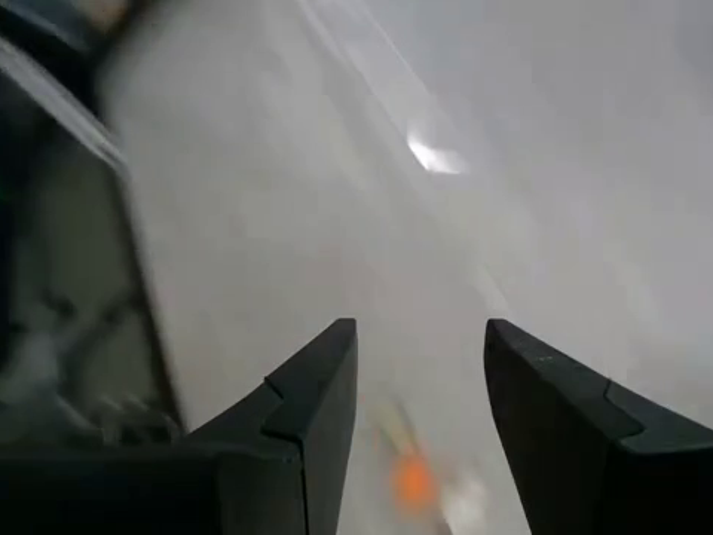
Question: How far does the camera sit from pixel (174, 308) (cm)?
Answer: Somewhere near 39.6 centimeters.

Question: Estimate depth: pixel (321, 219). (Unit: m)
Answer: Depth: 0.324 meters.

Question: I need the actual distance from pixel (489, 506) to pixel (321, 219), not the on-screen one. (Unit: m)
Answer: roughly 0.196 meters

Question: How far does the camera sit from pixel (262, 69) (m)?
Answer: It's roughly 0.407 meters from the lens.

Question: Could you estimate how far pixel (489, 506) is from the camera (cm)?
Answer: Roughly 21.9 centimeters from the viewpoint.

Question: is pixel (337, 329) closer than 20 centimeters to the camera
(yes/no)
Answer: yes

